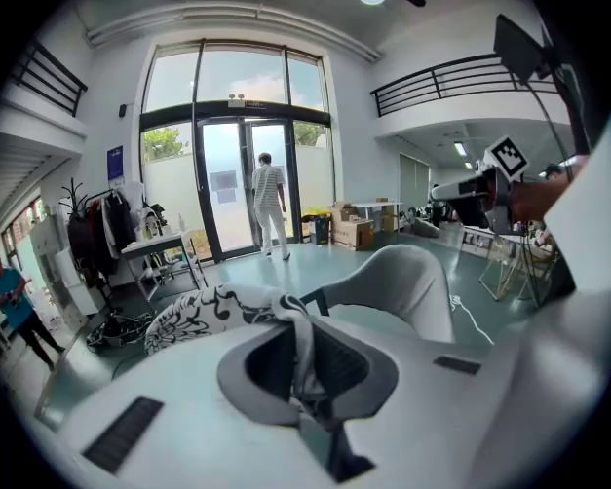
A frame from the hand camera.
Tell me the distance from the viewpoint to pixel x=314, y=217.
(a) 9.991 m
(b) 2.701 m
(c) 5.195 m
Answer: b
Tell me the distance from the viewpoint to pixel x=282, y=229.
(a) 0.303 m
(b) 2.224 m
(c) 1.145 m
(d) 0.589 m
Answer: b
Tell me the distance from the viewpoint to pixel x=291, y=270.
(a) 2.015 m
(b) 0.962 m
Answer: a
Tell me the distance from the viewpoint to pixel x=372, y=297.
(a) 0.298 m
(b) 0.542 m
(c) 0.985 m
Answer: b
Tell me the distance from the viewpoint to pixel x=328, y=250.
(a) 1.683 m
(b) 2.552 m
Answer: b
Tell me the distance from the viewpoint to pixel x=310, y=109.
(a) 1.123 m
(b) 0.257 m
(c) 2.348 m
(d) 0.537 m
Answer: c
